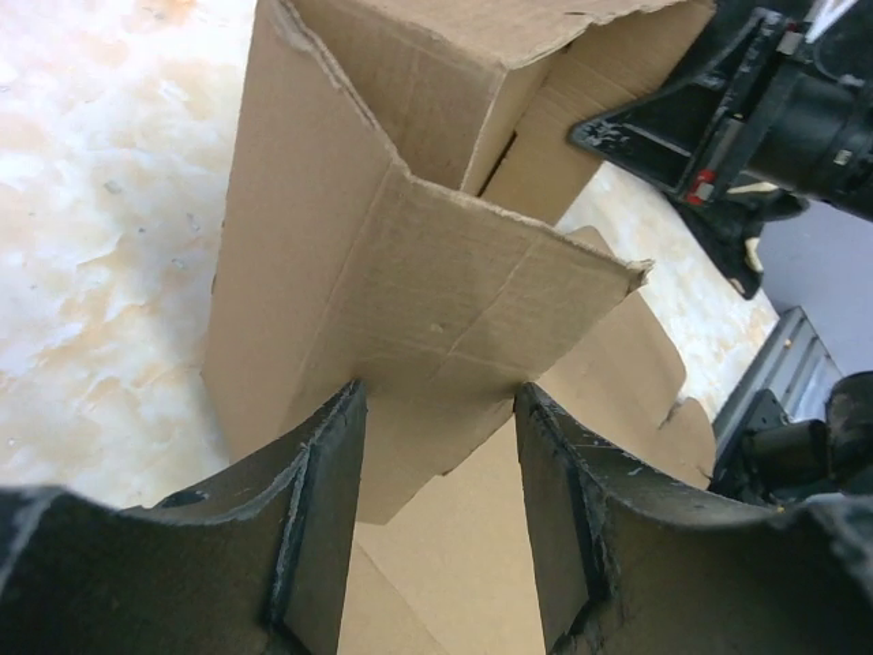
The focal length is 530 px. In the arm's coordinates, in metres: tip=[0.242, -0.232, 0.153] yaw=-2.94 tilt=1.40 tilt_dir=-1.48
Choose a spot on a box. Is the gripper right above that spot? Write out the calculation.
Box: at (368, 266)
Where the gripper would land: (447, 396)
Offset right in the image ≈ -0.037 m
Offset up in the image ≈ 0.013 m
Image right, in the arm's axes = (cos(yaw), sin(yaw)) = (cos(-2.94), sin(-2.94)) = (-0.980, -0.200)
Image up, in the arm's axes = (-sin(yaw), cos(yaw)) = (0.200, -0.980)
Move = offset right · image right + offset up · image up = -0.037 · (-0.980, -0.200) + 0.013 · (0.200, -0.980) = (0.039, -0.005) m
Goal = tip + move = (0.242, -0.232) + (0.039, -0.005) = (0.281, -0.237) m
Distance to move = √(0.039² + (-0.005)²) = 0.039 m
Lined up (within 0.02 m)? 0.039 ≥ 0.02, so no
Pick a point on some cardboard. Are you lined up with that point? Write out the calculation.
Cardboard: at (453, 562)
Where the gripper would land: (447, 396)
Offset right in the image ≈ 0.091 m
Offset up in the image ≈ -0.029 m
Image right, in the arm's axes = (cos(yaw), sin(yaw)) = (cos(-2.94), sin(-2.94)) = (-0.980, -0.200)
Image up, in the arm's axes = (-sin(yaw), cos(yaw)) = (0.200, -0.980)
Move = offset right · image right + offset up · image up = 0.091 · (-0.980, -0.200) + (-0.029) · (0.200, -0.980) = (-0.095, 0.010) m
Goal = tip + move = (0.242, -0.232) + (-0.095, 0.010) = (0.147, -0.222) m
Distance to move = √((-0.095)² + 0.010²) = 0.096 m
Lined up (within 0.02 m)? 0.096 ≥ 0.02, so no
